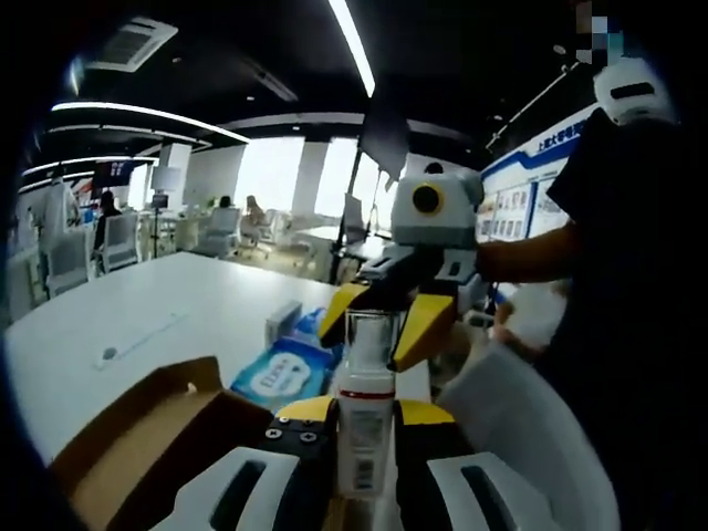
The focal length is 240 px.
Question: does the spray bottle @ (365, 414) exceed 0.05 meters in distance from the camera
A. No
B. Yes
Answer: B.

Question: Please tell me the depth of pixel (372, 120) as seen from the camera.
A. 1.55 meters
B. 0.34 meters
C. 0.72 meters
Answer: C.

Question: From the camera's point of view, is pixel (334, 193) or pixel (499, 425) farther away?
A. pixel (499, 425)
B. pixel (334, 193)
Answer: B.

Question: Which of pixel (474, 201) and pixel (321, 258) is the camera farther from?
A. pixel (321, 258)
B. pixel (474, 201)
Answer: A.

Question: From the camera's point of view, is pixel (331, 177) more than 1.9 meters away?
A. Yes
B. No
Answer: A.

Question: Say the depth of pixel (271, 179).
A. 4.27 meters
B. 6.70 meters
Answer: A.

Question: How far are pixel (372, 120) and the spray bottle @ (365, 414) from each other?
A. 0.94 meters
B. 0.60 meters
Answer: A.

